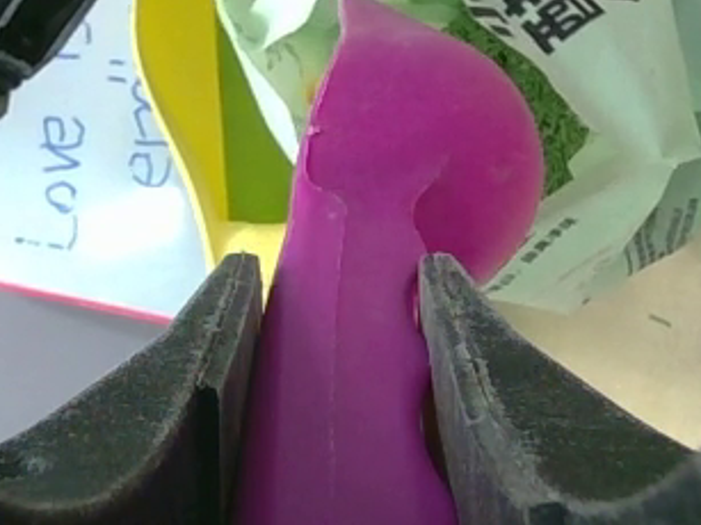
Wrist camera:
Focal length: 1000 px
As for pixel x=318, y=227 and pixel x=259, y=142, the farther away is pixel x=259, y=142.
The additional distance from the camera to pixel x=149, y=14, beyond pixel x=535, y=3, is 40.9 centimetres.
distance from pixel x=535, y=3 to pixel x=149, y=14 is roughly 45.8 centimetres
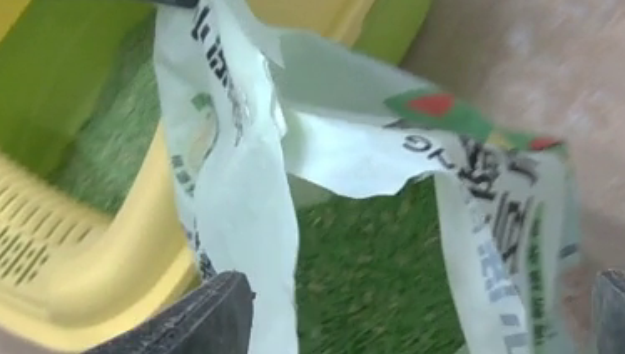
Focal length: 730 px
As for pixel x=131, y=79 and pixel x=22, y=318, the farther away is pixel x=131, y=79.
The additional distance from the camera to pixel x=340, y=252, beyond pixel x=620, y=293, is 23.1 centimetres.
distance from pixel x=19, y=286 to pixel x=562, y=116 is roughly 31.1 centimetres
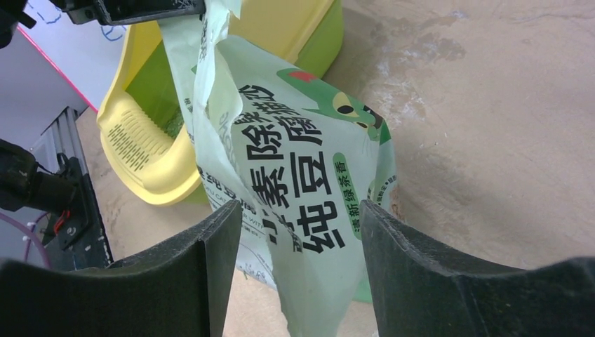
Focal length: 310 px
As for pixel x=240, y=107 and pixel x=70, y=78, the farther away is pixel x=70, y=78.
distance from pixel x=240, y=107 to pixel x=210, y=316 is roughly 8.5 centimetres
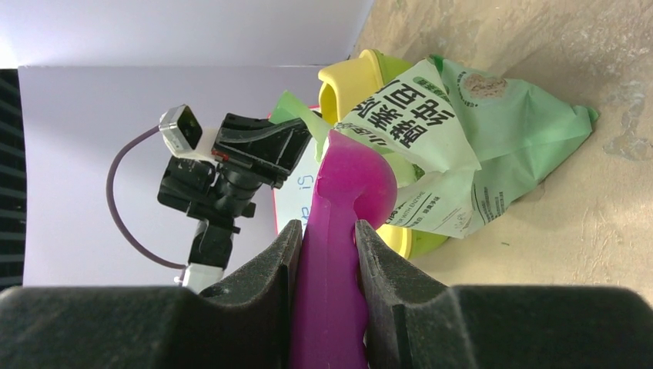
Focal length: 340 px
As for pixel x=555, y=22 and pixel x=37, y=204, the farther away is pixel x=37, y=204.
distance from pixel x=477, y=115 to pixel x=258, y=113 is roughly 83.2 centimetres
